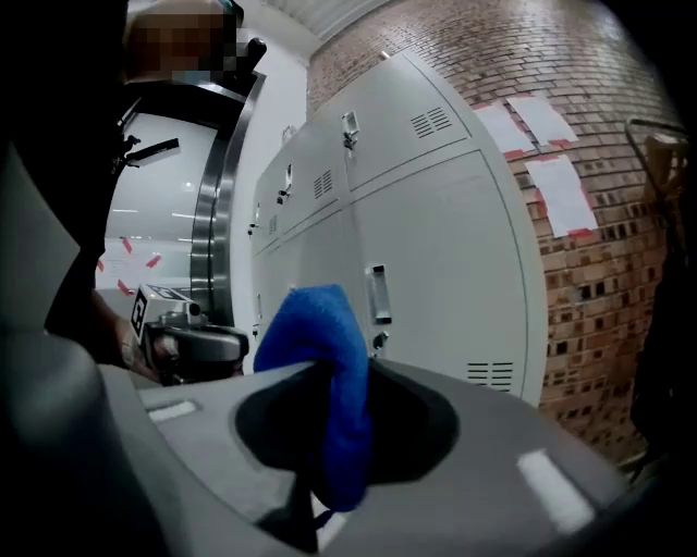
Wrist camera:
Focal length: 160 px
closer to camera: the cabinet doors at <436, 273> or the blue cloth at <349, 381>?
blue cloth

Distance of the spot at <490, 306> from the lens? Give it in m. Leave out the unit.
0.184

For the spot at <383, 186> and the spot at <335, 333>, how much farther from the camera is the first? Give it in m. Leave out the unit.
0.201

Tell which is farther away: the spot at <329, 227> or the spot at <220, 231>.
spot at <220, 231>

